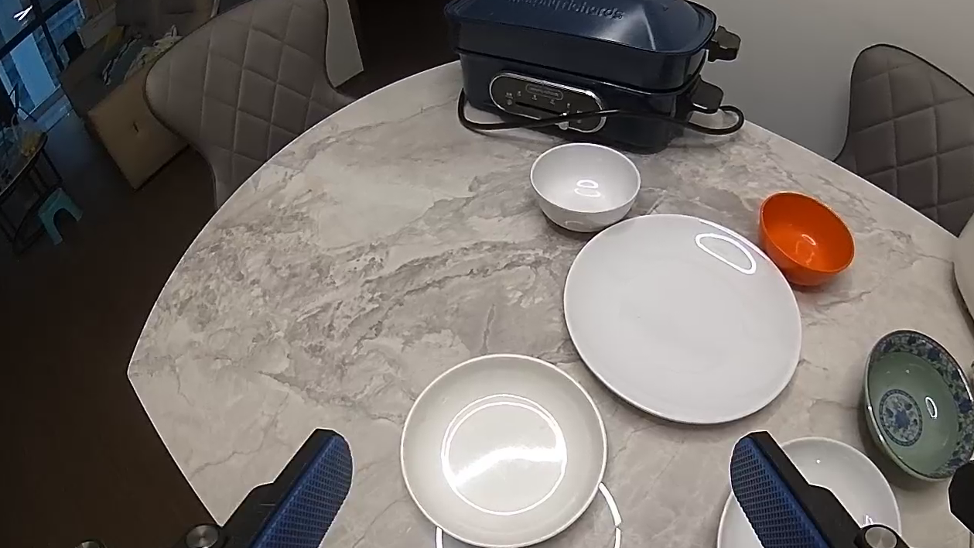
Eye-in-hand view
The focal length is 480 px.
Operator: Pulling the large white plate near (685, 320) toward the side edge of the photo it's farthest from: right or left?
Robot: Left.
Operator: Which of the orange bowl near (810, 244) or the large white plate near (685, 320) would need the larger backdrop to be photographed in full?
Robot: The large white plate.
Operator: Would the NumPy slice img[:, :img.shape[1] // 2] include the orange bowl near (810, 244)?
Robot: No.
